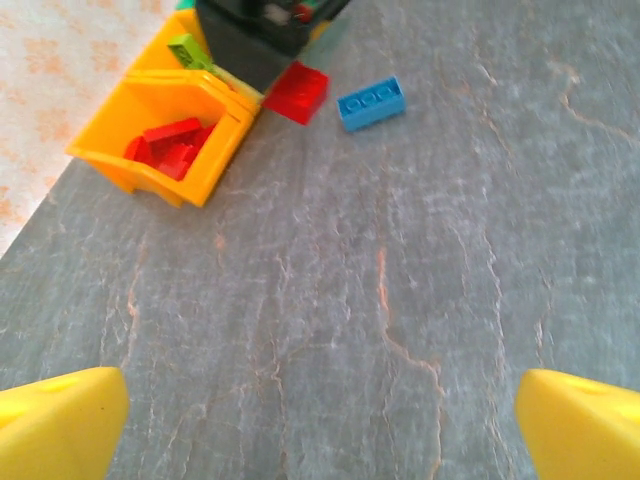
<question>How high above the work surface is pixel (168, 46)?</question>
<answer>About 63 mm.</answer>
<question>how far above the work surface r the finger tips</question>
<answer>About 201 mm.</answer>
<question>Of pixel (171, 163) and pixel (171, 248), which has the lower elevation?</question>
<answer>Pixel (171, 248).</answer>
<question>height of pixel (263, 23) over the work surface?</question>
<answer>About 193 mm.</answer>
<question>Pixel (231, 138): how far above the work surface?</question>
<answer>About 33 mm.</answer>
